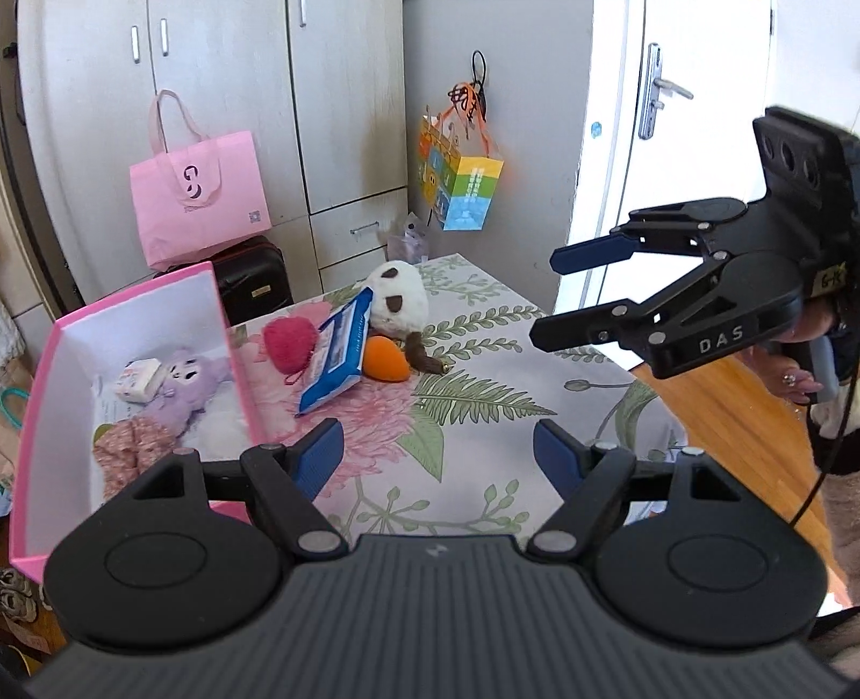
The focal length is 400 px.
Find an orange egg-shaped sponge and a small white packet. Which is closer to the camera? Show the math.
Orange egg-shaped sponge: at (385, 366), depth ≈ 37.7 cm
Small white packet: at (138, 378), depth ≈ 31.6 cm
Depths: 31.6 < 37.7
Closer: small white packet
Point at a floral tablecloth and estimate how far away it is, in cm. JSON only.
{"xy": [484, 430], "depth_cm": 34.4}
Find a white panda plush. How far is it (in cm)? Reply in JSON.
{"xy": [399, 301], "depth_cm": 40.3}
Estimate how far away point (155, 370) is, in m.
0.322
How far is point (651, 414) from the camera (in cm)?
35.5
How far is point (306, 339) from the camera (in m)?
0.398
